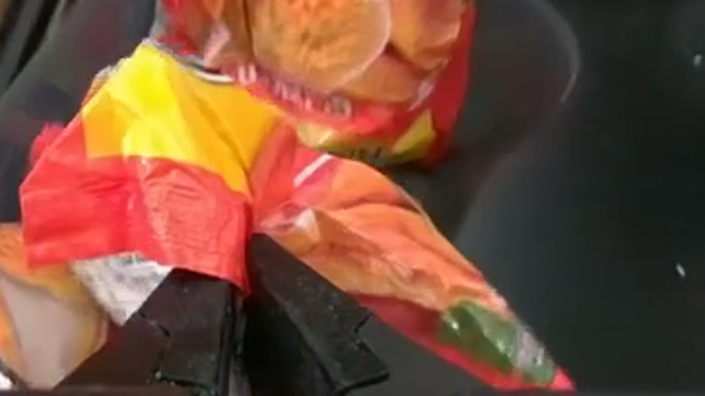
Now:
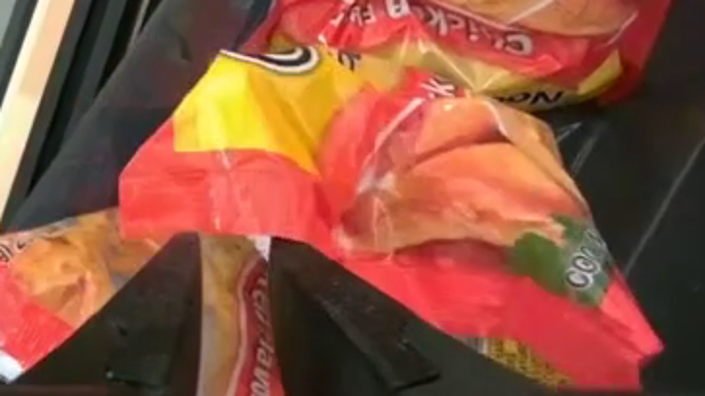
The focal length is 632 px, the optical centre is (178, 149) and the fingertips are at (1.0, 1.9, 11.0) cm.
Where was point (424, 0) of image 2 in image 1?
[268, 69]
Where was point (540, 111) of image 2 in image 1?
[374, 169]
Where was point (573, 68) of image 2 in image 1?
[386, 130]
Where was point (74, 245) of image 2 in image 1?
out of view
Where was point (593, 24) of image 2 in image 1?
[394, 93]
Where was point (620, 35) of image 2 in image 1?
[420, 104]
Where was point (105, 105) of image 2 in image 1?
out of view
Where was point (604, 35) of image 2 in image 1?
[405, 103]
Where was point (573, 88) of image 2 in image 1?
[389, 147]
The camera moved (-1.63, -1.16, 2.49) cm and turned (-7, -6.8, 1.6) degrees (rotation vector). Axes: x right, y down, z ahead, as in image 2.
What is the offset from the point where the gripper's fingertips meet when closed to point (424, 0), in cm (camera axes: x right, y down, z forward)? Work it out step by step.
Match in image 1: (268, 69)
Lens distortion: small
Without the rotation = (268, 69) rotated by (7, 6.8, -1.6) degrees = (346, -18)
Shift in x = 346 − 424 = -78 px
Pixels from centre = 346 − 178 = 168 px
Depth = (focal length × move right − pixels from centre × move ahead) / shift = (632 × (-1.63) − 168 × 2.49) / (-78) = (-1030.16 − 418.32) / (-78) = -1448.48 / (-78) = 18.6 cm
Right of the camera = (x − centre x) × depth / focal length = (424 − 178) × 18.6 / 632 = 7.2 cm
Down from the camera = (y − centre y) × depth / focal length = (0 − 149) × 18.6 / 632 = -4.4 cm
Offset = (right, down, depth) − fingertips = (7.2, -4.4, 18.6) − (1.0, 1.9, 11.0) = (6.2, -6.3, 7.6) cm
Between the fingers? no
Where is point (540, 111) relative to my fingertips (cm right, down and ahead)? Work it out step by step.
Match in image 1: (374, 169)
Lens distortion: small
Without the rotation = (374, 169) rotated by (7, 6.8, -1.6) degrees = (460, 84)
Shift in x = 460 − 540 = -80 px
Pixels from centre = 460 − 178 = 282 px
Depth = (focal length × move right − pixels from centre × move ahead) / shift = (632 × (-1.63) − 282 × 2.49) / (-80) = (-1030.16 − 702.18) / (-80) = -1732.34 / (-80) = 21.7 cm
Right of the camera = (x − centre x) × depth / focal length = (540 − 178) × 21.7 / 632 = 12.4 cm
Down from the camera = (y − centre y) × depth / focal length = (111 − 149) × 21.7 / 632 = -1.3 cm
Offset = (right, down, depth) − fingertips = (12.4, -1.3, 21.7) − (1.0, 1.9, 11.0) = (11.4, -3.2, 10.7) cm
Between the fingers? no
